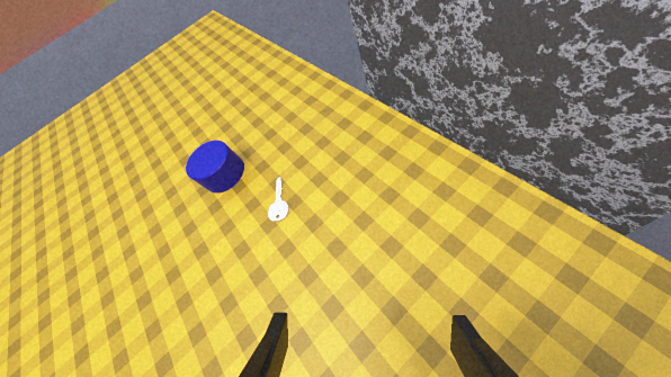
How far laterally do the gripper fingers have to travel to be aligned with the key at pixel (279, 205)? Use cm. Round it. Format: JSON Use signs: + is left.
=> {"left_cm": 7}
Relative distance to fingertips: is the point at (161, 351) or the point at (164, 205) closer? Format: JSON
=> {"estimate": "point at (161, 351)"}
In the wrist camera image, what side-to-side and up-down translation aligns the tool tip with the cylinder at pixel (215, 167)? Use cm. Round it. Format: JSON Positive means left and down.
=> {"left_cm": 13, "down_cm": -5}
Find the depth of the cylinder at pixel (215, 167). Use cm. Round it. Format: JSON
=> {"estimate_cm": 26}
